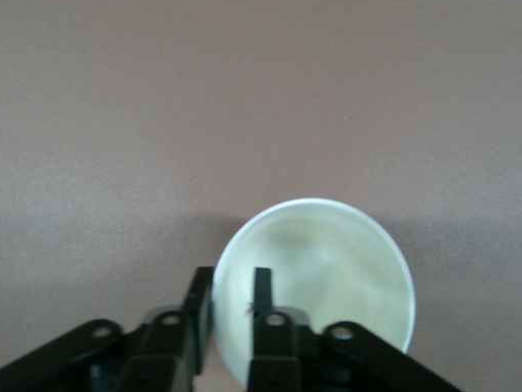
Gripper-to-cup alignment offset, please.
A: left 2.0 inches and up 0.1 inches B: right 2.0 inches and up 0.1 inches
B: right 2.0 inches and up 0.1 inches
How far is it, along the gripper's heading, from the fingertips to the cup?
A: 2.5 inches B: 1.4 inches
B: 1.4 inches
